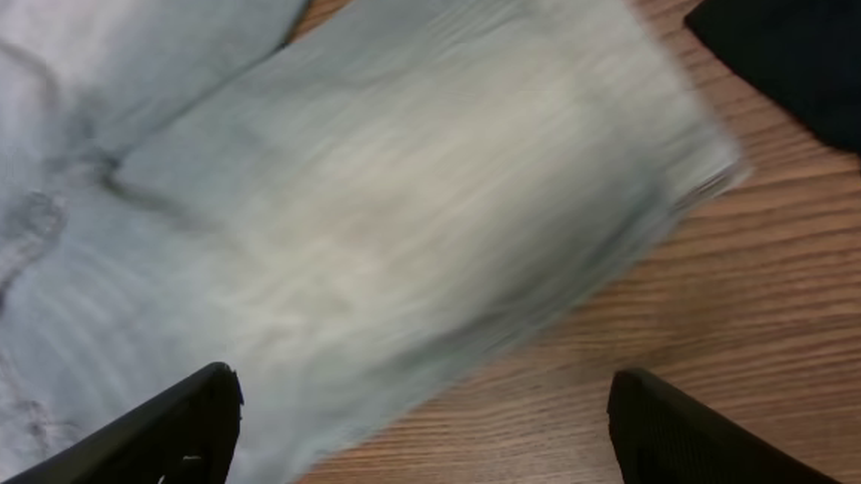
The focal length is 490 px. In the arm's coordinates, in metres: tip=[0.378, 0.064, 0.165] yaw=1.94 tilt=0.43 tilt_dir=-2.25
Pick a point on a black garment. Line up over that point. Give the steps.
Black garment: at (800, 23)
Where the gripper would land: (497, 261)
Error right in the image: about 0.136 m
Error up in the image: about 0.116 m
Image right, in the arm's axes = (cos(yaw), sin(yaw)) = (cos(1.94), sin(1.94)) = (-0.361, 0.933)
Image up, in the arm's axes = (-sin(yaw), cos(yaw)) = (-0.933, -0.361)
Move = error right * image right + error up * image up = 0.136 * (-0.361, 0.933) + 0.116 * (-0.933, -0.361) = (-0.157, 0.085) m
Goal = tip + move = (0.378, 0.064) + (-0.157, 0.085) = (0.221, 0.149) m
Length of the move = sqrt((-0.157)^2 + 0.085^2) = 0.179 m
Lined up before the move (within 0.02 m)? 0.179 >= 0.02, so no
